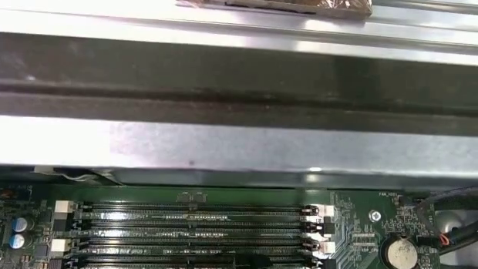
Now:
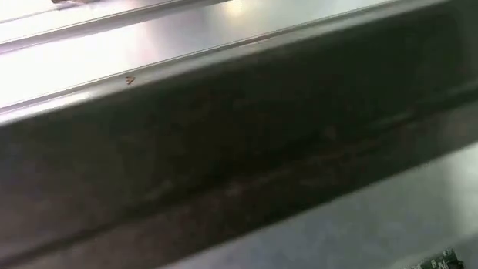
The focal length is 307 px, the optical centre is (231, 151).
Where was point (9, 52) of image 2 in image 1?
[128, 25]
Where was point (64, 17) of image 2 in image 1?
[178, 11]
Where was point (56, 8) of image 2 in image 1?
[175, 4]
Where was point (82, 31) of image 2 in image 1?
[188, 28]
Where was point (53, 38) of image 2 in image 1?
[164, 25]
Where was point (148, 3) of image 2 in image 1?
[247, 22]
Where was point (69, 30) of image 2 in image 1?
[178, 23]
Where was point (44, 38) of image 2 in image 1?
[157, 23]
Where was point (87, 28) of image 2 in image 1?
[193, 26]
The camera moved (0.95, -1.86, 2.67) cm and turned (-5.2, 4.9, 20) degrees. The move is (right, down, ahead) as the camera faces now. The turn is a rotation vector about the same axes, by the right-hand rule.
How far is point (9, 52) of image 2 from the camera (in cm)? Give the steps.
Same point in image 1: (128, 25)
Lens distortion: small
Corrected for the turn = (128, 25) rotated by (5.2, -4.9, -20) degrees = (48, 38)
Parallax in x = 48 - 9 = 39 px
Pixels from centre = 48 - 231 = -183 px
Depth = (focal length · move right - pixels from centre · move ahead) / parallax = (307 · 0.95 - (-183) · 2.67) / 39 = (291.65 - (-488.61)) / 39 = 780.26 / 39 = 20.0 cm
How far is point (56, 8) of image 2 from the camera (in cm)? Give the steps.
Same point in image 1: (175, 4)
Lens distortion: small
Corrected for the turn = (175, 4) rotated by (5.2, -4.9, -20) degrees = (89, 0)
Parallax in x = 89 - 56 = 33 px
Pixels from centre = 89 - 231 = -142 px
Depth = (focal length · move right - pixels from centre · move ahead) / parallax = (307 · 0.95 - (-142) · 2.67) / 33 = (291.65 - (-379.14)) / 33 = 670.79 / 33 = 20.3 cm
